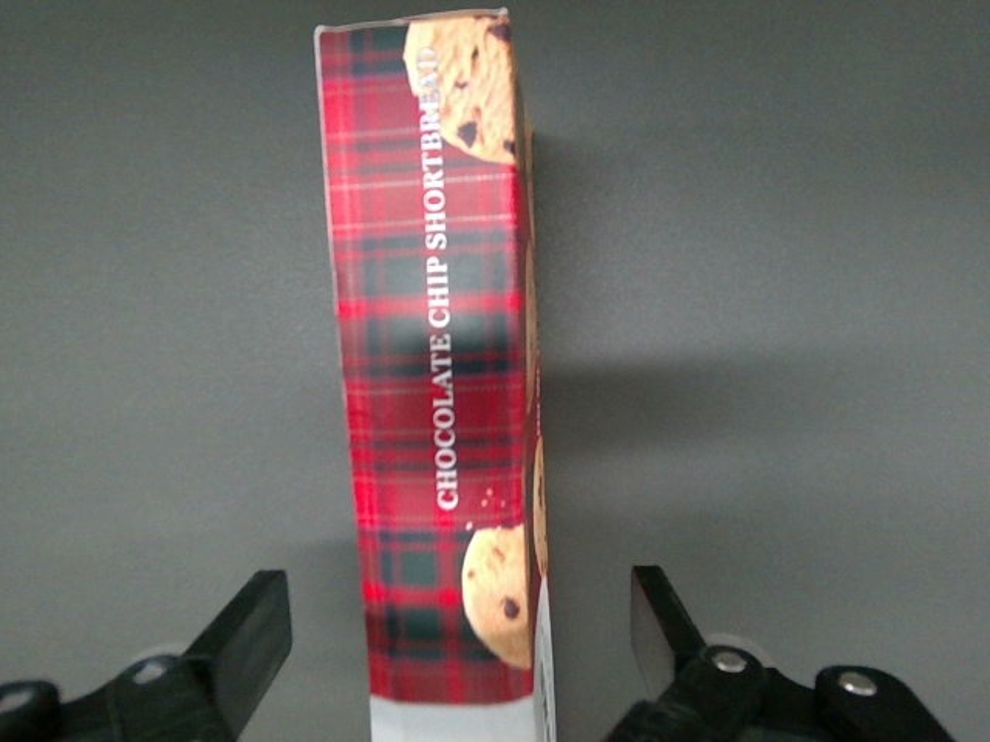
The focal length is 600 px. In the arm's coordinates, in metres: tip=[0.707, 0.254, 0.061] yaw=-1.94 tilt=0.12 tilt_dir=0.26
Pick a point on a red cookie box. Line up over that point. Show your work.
Red cookie box: at (443, 388)
Going straight down, the gripper lands at: (454, 571)
Error right in the image ≈ 0.004 m
Error up in the image ≈ 0.053 m
Image right, in the arm's axes = (cos(yaw), sin(yaw)) = (cos(-1.94), sin(-1.94)) = (-0.361, -0.933)
Image up, in the arm's axes = (-sin(yaw), cos(yaw)) = (0.933, -0.361)
Move = error right × image right + error up × image up = 0.004 × (-0.361, -0.933) + 0.053 × (0.933, -0.361) = (0.048, -0.023) m
Goal = tip + move = (0.707, 0.254) + (0.048, -0.023) = (0.755, 0.231) m
Distance to move = √(0.048² + (-0.023)²) = 0.053 m
Lined up to begin with (within 0.02 m)? 0.053 ≥ 0.02, so no
